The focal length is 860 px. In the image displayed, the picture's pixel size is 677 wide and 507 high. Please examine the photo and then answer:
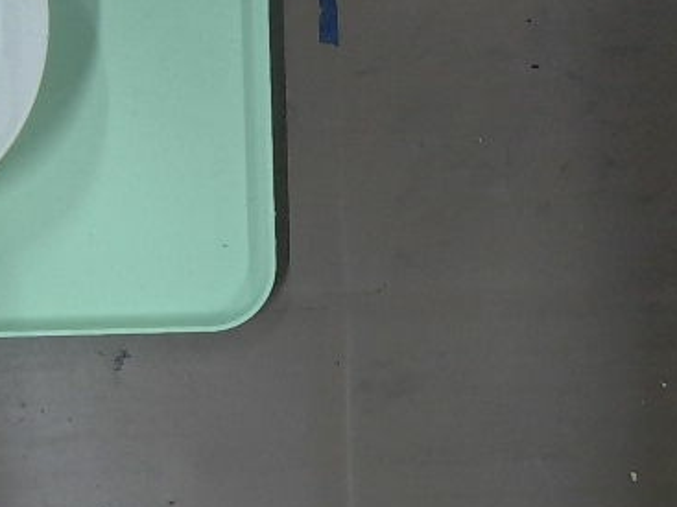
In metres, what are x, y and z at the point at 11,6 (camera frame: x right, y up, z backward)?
(-0.169, 0.128, -0.449)

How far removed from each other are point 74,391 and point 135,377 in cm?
3.3

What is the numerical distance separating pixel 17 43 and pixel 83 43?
0.034m

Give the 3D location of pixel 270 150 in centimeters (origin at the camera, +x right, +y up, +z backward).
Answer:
(-3.6, 5.4, -45.5)

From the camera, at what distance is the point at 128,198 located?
452 millimetres

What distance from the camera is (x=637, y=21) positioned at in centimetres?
46.8

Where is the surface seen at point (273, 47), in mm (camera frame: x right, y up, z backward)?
(-34, 108, -458)

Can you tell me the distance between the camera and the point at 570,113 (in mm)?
466

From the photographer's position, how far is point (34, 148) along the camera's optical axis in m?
0.449

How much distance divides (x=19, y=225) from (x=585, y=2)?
0.320m

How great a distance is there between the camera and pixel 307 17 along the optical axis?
0.460 m

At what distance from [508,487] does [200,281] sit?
200 millimetres

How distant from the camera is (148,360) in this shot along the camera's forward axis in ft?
1.478

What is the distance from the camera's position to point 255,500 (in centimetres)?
45.2

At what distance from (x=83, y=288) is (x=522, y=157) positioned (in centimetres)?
24.3

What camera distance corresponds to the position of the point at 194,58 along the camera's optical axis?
0.456 m

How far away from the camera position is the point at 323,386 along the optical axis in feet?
1.495

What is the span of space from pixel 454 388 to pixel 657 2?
0.229 metres
